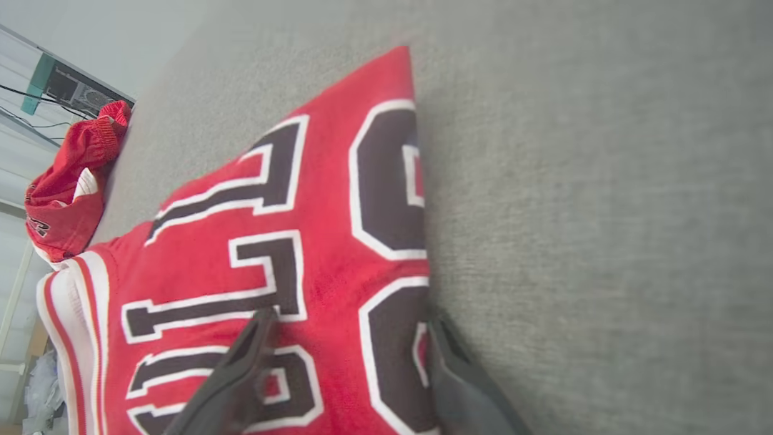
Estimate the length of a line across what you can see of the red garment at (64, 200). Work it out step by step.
Actual size: about 17.1 cm
Edge pixels: (47, 261), (87, 121)
Size in pixels = sqrt((87 - 47)^2 + (261 - 121)^2) = 146 px
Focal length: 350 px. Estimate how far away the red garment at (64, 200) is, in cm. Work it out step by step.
Depth = focal length * actual size / size in pixels = 350 * 17.1 / 146 = 41.0 cm
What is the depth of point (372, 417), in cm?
8.1
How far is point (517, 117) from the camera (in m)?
0.085
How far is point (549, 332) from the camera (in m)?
0.069
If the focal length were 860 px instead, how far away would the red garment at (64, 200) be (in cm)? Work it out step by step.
Depth = focal length * actual size / size in pixels = 860 * 17.1 / 146 = 100.7 cm
